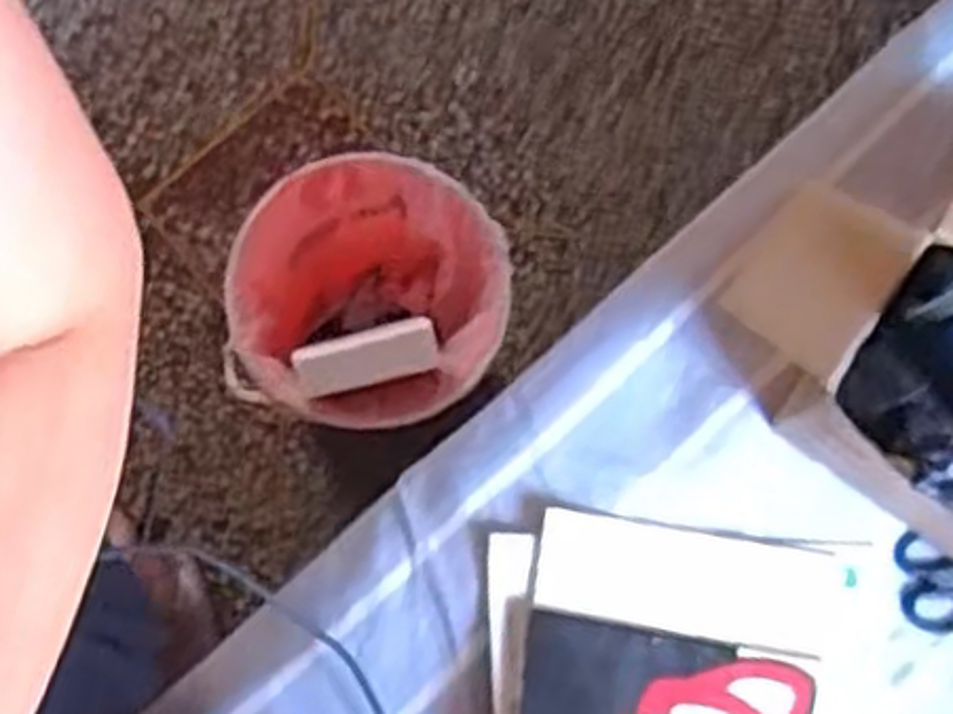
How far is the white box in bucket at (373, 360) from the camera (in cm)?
119.3
